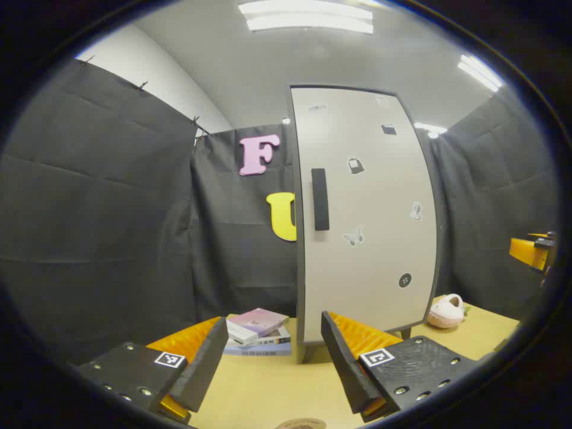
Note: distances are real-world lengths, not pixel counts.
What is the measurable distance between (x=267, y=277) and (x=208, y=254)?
0.388 m

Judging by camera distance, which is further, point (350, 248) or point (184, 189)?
point (184, 189)

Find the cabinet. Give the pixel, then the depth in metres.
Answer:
(366, 214), 0.425 metres

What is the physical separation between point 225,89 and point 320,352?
3.288m

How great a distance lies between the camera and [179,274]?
3.022 ft

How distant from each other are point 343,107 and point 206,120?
2431 mm

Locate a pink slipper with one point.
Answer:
[446, 311]

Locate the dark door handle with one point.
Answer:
(320,199)

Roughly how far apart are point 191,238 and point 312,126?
974 millimetres

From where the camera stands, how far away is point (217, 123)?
2.525 metres

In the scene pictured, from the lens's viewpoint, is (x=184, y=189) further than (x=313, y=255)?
Yes

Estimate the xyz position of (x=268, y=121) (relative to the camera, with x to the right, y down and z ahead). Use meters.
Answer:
(-0.290, -1.971, 3.140)

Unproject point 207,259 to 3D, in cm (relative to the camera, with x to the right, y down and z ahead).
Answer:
(-47.0, 31.0, 105.0)

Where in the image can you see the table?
[270, 387]

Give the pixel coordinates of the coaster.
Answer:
(301, 423)

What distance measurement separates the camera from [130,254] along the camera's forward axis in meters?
0.648

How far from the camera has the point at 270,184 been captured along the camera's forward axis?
1.174 m

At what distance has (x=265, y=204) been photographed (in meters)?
1.127

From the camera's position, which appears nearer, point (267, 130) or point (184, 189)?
point (184, 189)

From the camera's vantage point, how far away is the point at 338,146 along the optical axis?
0.451 metres

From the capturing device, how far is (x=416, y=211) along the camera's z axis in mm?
415

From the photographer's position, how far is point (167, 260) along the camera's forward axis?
0.868 meters
